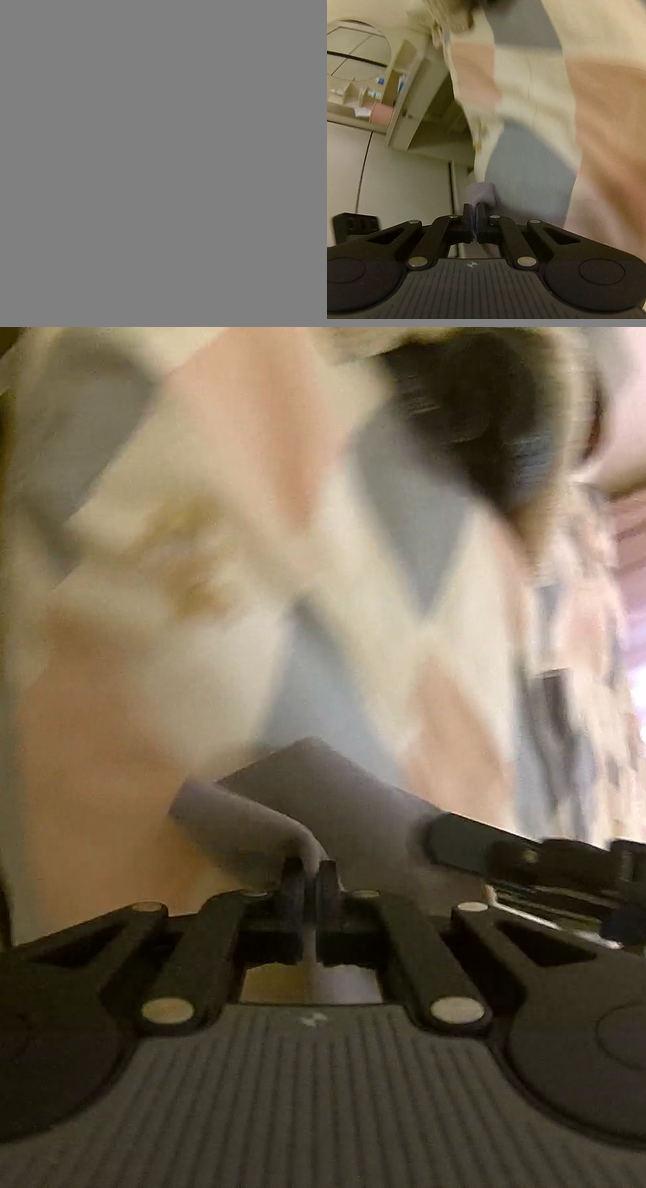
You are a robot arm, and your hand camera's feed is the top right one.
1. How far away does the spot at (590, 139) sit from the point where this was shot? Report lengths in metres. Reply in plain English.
Along the camera's viewing axis, the spot at (590, 139) is 0.160m out.
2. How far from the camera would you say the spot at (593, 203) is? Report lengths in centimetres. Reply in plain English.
The spot at (593, 203) lies at roughly 14.1cm from the camera.
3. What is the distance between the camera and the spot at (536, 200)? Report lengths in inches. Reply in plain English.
The z-distance from the camera to the spot at (536, 200) is 7.5in.
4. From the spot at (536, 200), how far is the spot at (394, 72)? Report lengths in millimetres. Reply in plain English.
The actual distance between the spot at (536, 200) and the spot at (394, 72) is close to 1099mm.
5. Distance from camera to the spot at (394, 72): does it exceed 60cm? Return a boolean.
true
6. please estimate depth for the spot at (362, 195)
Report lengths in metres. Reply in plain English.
The estimated depth of the spot at (362, 195) from the camera is 0.938m.
